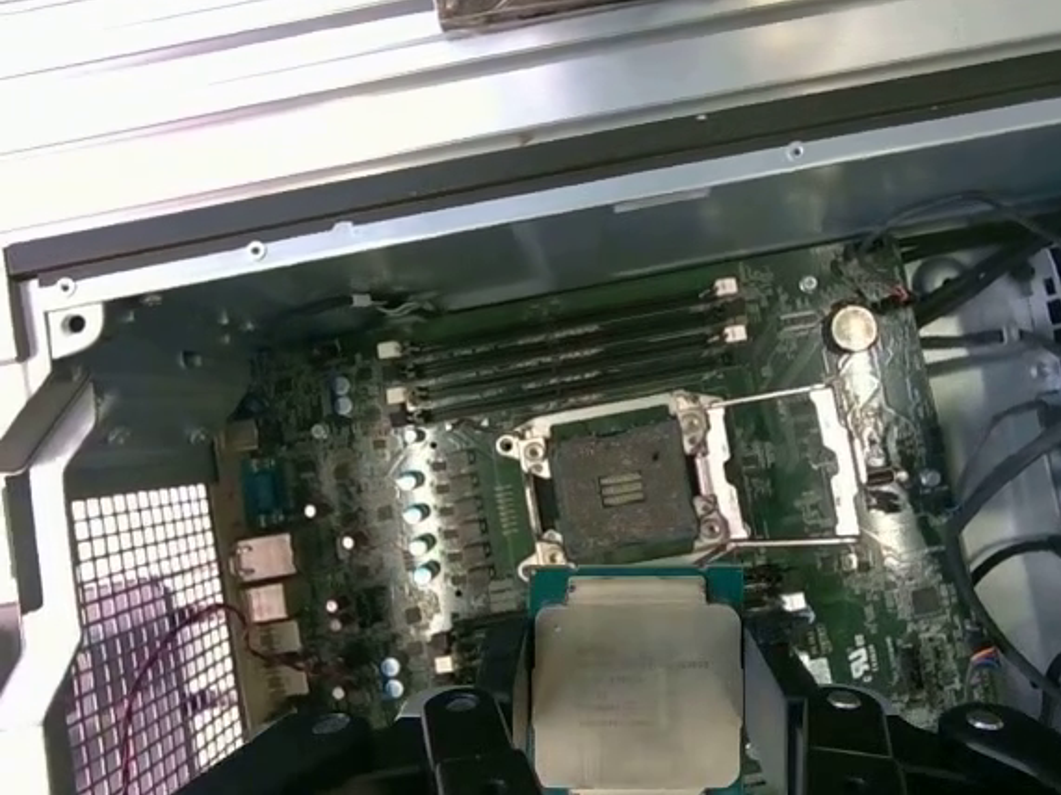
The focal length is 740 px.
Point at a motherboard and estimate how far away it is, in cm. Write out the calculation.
Pixel: (733, 413)
Edge pixels: (292, 561), (942, 477)
Apparent size = √((942 − 292)² + (561 − 477)²) = 655 px
Real size ≈ 28.1 cm
Distance from the camera = focal length × real size ÷ apparent size = 740 × 28.1 ÷ 655 = 31.7 cm
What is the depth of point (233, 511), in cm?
30.6
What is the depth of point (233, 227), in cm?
18.5
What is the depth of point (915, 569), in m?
0.320
